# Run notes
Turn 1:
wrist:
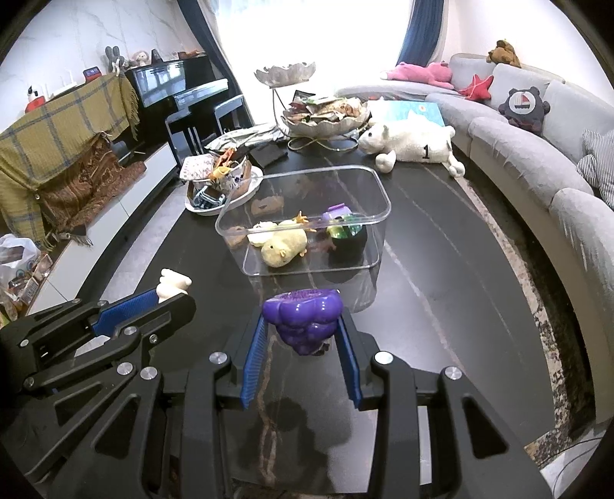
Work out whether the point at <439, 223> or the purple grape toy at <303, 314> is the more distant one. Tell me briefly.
It would be the point at <439, 223>.
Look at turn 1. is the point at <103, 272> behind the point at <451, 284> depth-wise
Yes
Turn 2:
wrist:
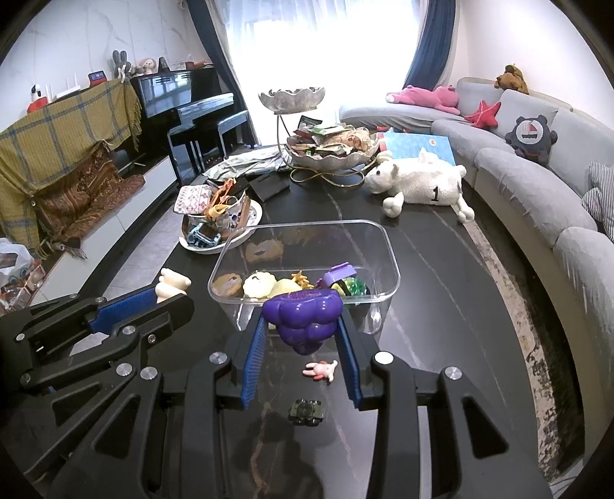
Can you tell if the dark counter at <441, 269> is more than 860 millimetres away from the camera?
No
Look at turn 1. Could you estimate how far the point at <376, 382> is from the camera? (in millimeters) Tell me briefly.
69 millimetres or so.
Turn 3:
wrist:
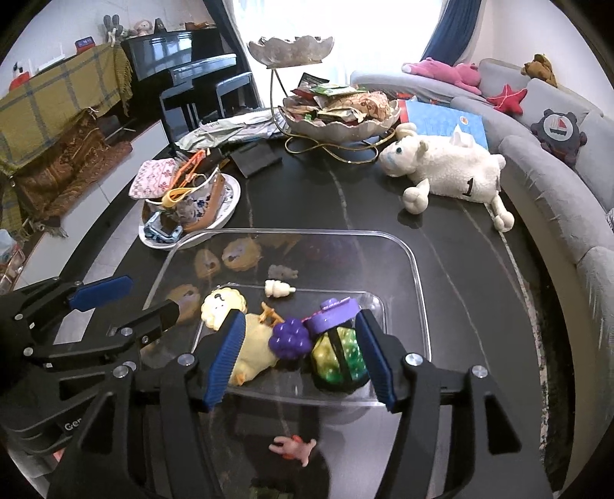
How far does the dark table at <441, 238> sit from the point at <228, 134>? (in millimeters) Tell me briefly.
468 millimetres or so.
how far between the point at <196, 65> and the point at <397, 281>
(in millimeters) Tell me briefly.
Straight line: 1931 millimetres.
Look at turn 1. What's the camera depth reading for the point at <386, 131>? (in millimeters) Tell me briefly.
About 516 millimetres from the camera.
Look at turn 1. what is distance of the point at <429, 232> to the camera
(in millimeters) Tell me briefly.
367 millimetres from the camera.
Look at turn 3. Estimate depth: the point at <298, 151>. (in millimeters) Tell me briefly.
Its depth is about 540 millimetres.
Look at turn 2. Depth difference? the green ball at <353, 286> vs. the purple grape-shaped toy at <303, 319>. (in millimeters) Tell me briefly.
About 200 millimetres.
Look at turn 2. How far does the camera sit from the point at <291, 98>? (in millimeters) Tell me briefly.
Depth: 513 millimetres.
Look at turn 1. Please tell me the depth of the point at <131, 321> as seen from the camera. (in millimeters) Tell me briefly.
Approximately 91 millimetres.
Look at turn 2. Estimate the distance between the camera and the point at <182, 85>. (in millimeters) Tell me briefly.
I'd say 1741 millimetres.
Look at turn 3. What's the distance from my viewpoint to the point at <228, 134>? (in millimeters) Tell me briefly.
Estimated at 459 millimetres.
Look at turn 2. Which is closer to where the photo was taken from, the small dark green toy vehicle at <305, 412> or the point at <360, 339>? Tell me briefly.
The nearer one is the point at <360, 339>.
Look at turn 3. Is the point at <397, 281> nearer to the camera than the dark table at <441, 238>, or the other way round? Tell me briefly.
Looks like the point at <397, 281>.
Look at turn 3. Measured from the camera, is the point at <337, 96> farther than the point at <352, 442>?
Yes
